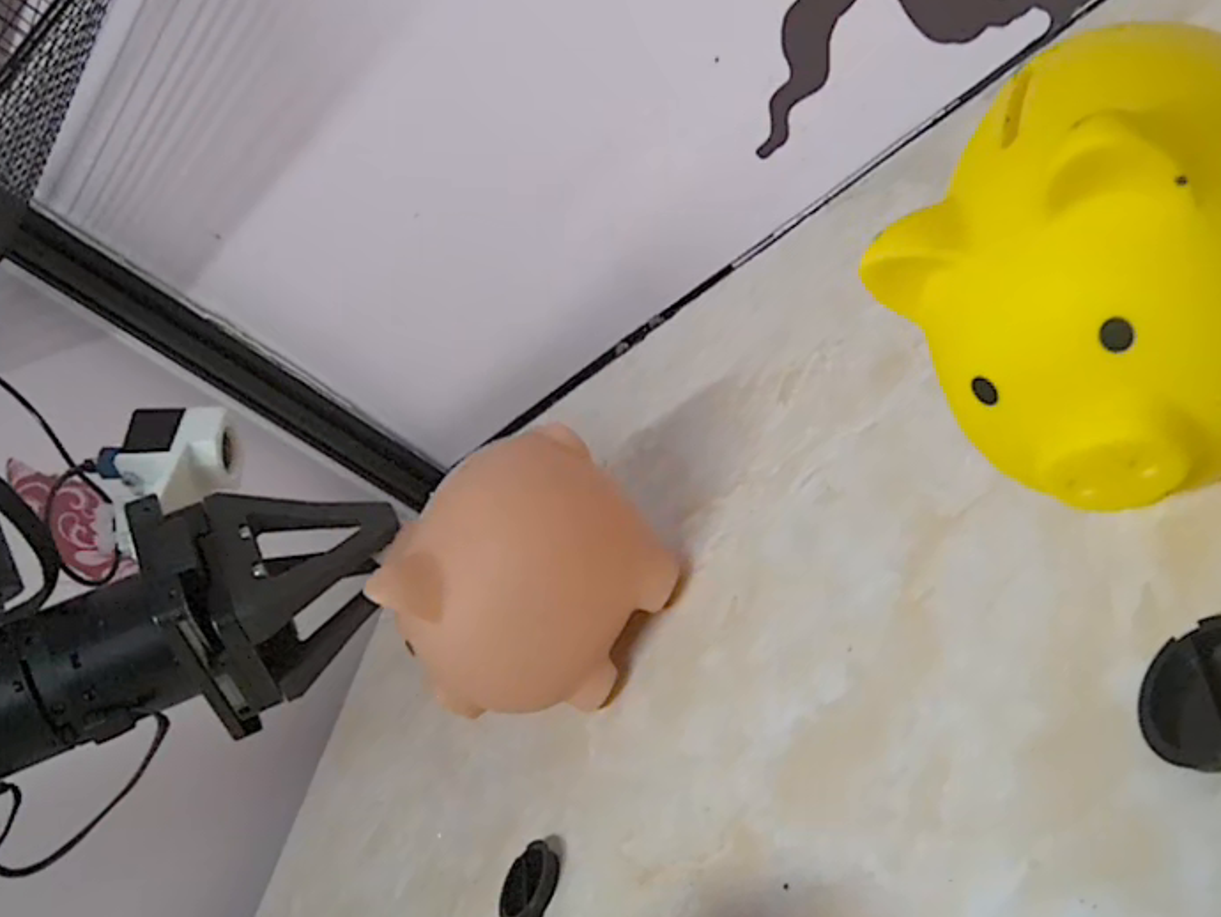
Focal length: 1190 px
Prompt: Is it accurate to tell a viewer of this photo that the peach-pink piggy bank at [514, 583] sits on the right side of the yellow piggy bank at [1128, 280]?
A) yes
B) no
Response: B)

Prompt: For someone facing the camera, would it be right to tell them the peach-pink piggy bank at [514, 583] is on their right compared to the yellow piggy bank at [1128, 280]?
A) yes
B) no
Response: A)

